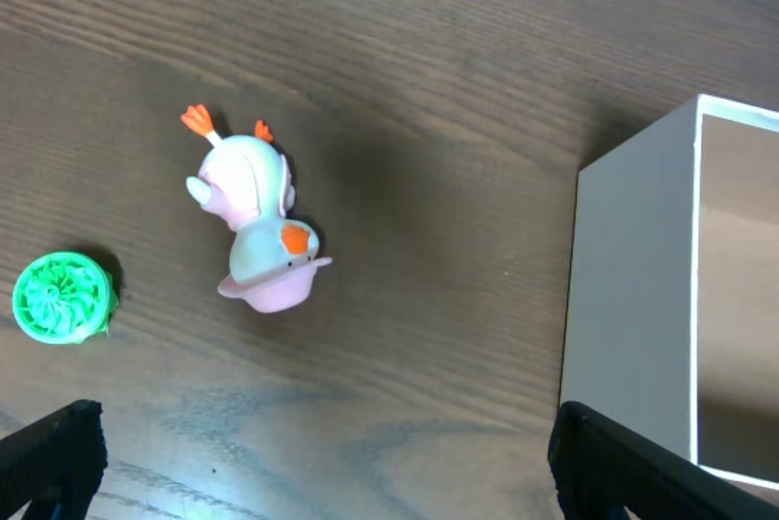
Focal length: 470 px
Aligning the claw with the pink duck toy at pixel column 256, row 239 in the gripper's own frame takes 3.5 centimeters left and 2.9 centimeters down.
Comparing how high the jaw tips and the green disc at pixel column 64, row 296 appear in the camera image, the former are lower.
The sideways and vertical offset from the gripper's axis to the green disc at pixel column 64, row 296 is 14.1 centimeters left and 5.9 centimeters down.
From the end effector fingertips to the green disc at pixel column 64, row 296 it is 21.6 centimeters.
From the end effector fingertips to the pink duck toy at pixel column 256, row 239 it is 16.9 centimeters.
